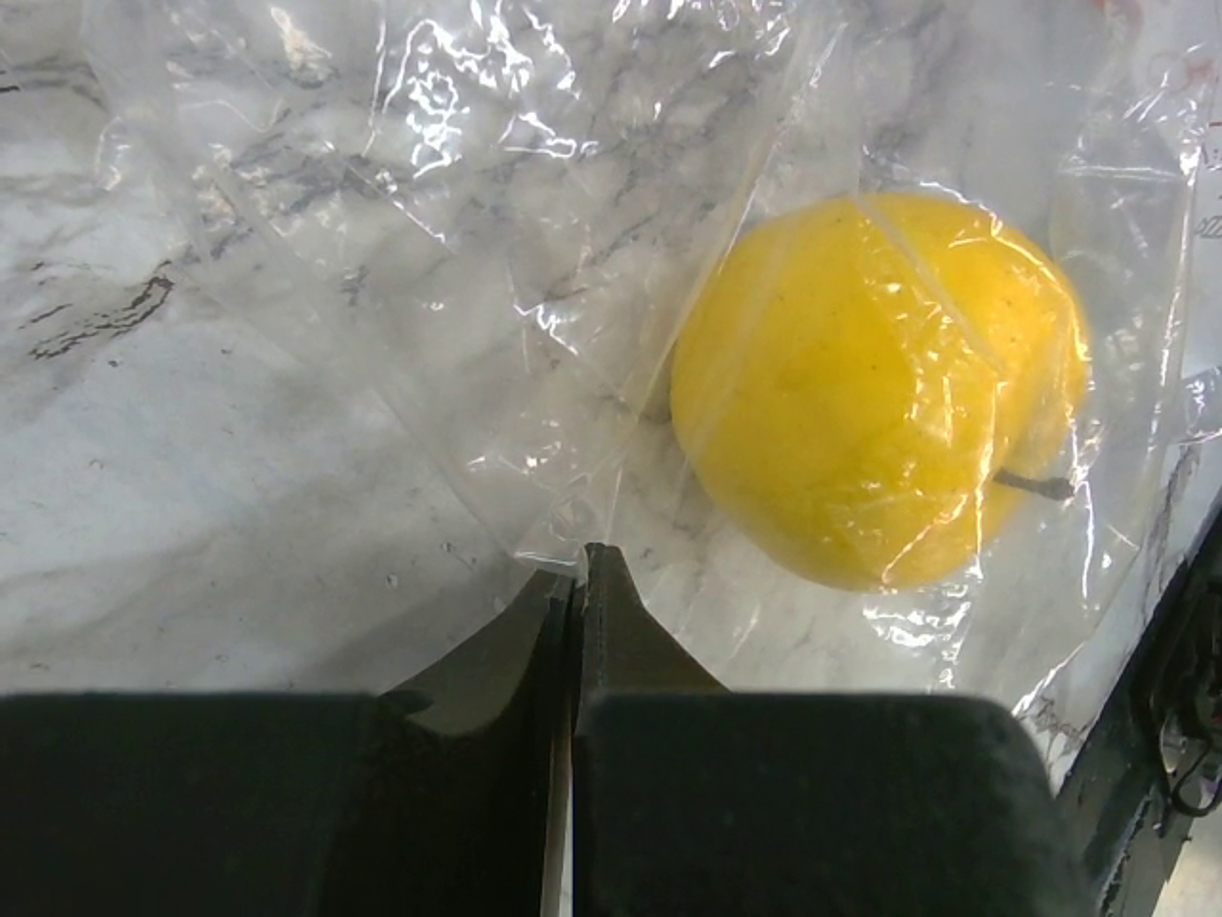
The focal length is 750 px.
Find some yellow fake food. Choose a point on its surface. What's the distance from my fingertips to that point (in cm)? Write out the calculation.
Where the fingertips would meet: pixel (581, 561), depth ≈ 14.9 cm
Yellow fake food: pixel (881, 354), depth ≈ 12.5 cm
Ahead = object depth − fingertip depth = 12.5 − 14.9 = -2.4 cm
Right of the fingertips ≈ 5.1 cm
Down from the fingertips ≈ -3.8 cm
Distance = √(ahead² + right² + down²) = √((-2.4)² + 5.1² + (-3.8)²) = 6.8 cm
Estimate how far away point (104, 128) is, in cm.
11.1
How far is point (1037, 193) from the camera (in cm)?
30.7
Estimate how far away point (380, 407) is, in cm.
13.7
